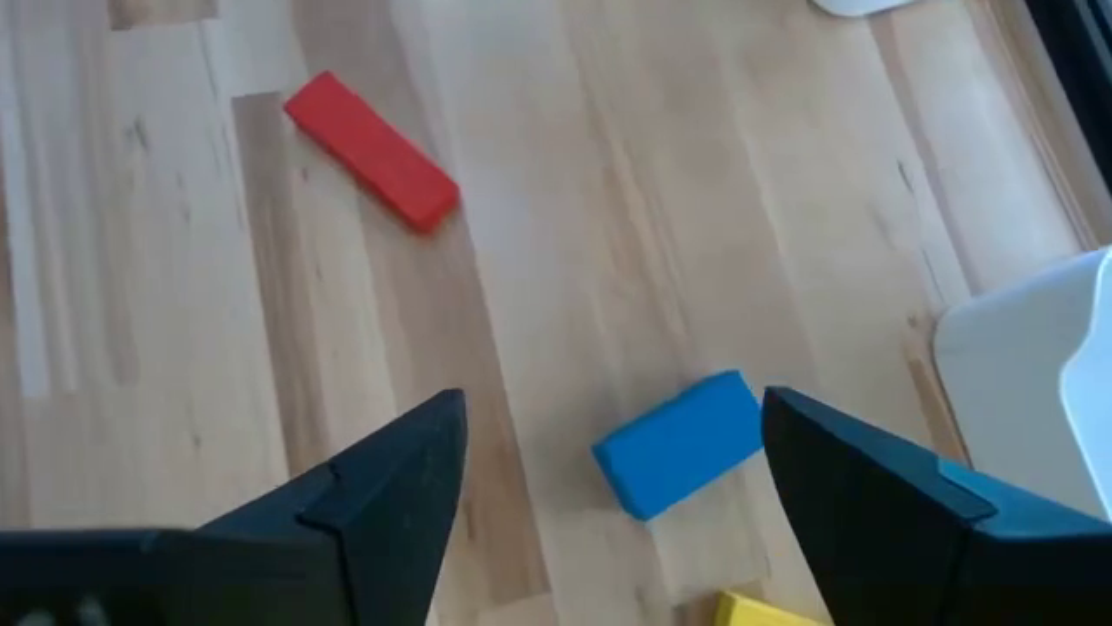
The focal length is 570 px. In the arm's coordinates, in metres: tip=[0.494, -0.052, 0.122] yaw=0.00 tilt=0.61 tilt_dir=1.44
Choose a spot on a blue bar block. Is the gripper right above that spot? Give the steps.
Blue bar block: at (692, 437)
Spot straight below the gripper: (566, 434)
Gap right in the picture ≈ 0.044 m
Gap up in the picture ≈ -0.001 m
Picture right, in the arm's axes = (cos(yaw), sin(yaw)) = (cos(0.00), sin(0.00)) = (1.000, 0.000)
Picture up, in the arm's axes = (-sin(yaw), cos(yaw)) = (0.000, 1.000)
Move = gap right * picture right + gap up * picture up = 0.044 * (1.000, 0.000) + (-0.001) * (0.000, 1.000) = (0.044, -0.001) m
New position = tip + move = (0.494, -0.052) + (0.044, -0.001) = (0.538, -0.053) m
Length of the move = sqrt(0.044^2 + (-0.001)^2) = 0.044 m
Lined up (within 0.02 m)? 0.044 >= 0.02, so no
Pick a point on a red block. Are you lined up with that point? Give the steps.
Red block: at (334, 115)
Spot straight below the gripper: (566, 434)
Gap right in the picture ≈ -0.099 m
Gap up in the picture ≈ 0.126 m
Picture right, in the arm's axes = (cos(yaw), sin(yaw)) = (cos(0.00), sin(0.00)) = (1.000, 0.000)
Picture up, in the arm's axes = (-sin(yaw), cos(yaw)) = (0.000, 1.000)
Move = gap right * picture right + gap up * picture up = -0.099 * (1.000, 0.000) + 0.126 * (0.000, 1.000) = (-0.099, 0.126) m
New position = tip + move = (0.494, -0.052) + (-0.099, 0.126) = (0.395, 0.074) m
Length of the move = sqrt((-0.099)^2 + 0.126^2) = 0.160 m
Lined up (within 0.02 m)? 0.160 >= 0.02, so no
